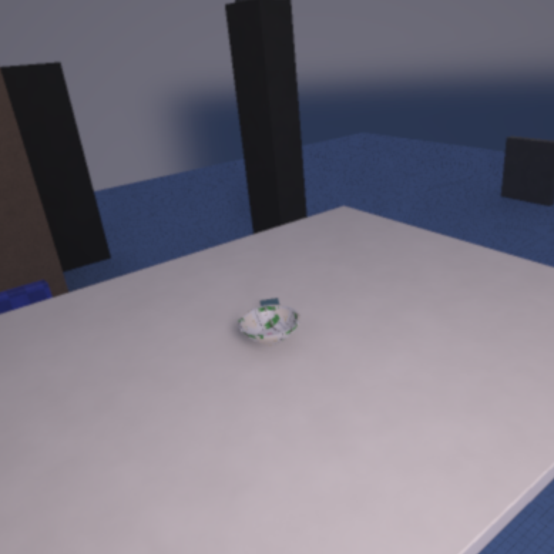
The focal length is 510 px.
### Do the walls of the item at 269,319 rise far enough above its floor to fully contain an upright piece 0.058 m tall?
No

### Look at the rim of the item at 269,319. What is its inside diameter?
0.104 m

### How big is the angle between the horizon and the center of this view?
25°

